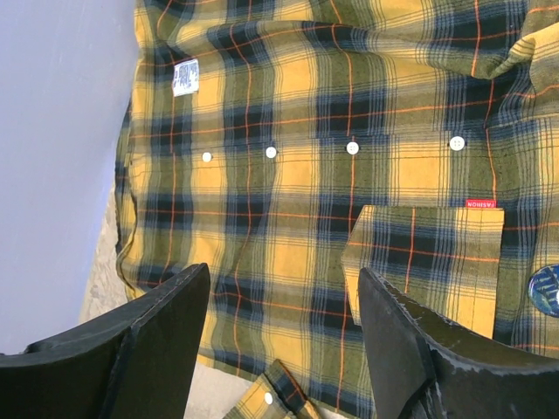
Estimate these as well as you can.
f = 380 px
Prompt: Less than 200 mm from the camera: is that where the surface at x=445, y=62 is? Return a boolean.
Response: False

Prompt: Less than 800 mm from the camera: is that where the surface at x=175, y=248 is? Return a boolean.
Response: True

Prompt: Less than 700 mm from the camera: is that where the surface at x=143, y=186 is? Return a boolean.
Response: True

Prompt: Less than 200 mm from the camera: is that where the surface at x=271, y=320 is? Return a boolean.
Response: False

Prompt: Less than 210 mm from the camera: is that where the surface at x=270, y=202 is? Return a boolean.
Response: False

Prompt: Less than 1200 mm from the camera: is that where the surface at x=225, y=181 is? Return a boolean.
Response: True

